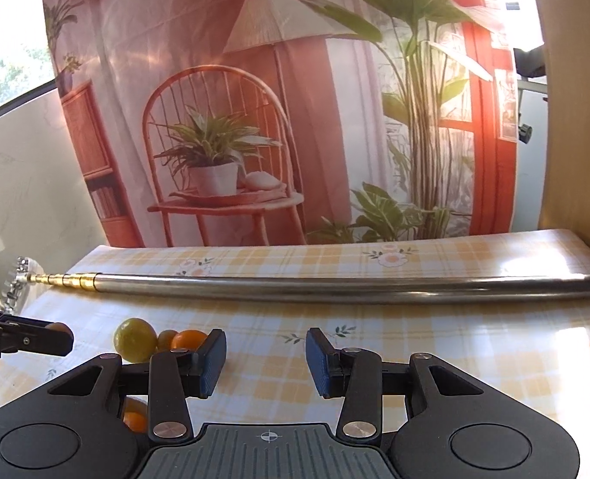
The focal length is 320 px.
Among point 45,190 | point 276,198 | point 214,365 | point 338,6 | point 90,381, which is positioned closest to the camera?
point 90,381

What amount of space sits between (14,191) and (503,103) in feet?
5.37

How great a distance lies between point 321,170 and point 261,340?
1.613 ft

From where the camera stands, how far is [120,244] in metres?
1.00

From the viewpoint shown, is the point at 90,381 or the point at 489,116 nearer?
the point at 90,381

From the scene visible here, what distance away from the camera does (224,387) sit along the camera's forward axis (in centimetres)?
26.1

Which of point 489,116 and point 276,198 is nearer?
point 489,116

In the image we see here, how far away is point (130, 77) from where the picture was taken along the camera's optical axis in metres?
0.69

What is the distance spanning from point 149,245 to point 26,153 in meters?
0.72

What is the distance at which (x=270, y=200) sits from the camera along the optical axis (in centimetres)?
78.3

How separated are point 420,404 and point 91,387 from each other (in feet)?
0.28

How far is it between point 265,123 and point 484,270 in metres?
0.54

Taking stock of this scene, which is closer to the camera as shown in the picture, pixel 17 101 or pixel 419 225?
pixel 419 225

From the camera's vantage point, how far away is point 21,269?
0.53 m

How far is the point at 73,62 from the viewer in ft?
2.29

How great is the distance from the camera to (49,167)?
3.318ft

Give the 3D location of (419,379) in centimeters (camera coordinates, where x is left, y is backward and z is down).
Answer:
(-3.4, -7.6, 3.7)

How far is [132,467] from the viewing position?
3.8cm

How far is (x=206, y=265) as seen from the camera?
46.1 cm

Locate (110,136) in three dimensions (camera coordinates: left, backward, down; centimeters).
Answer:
(53.2, -80.0, -31.3)

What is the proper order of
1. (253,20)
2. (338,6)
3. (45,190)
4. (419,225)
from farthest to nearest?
(45,190) → (419,225) → (253,20) → (338,6)

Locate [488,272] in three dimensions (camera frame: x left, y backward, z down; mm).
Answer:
(-237, -340, 36)

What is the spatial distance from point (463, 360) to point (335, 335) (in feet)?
0.41
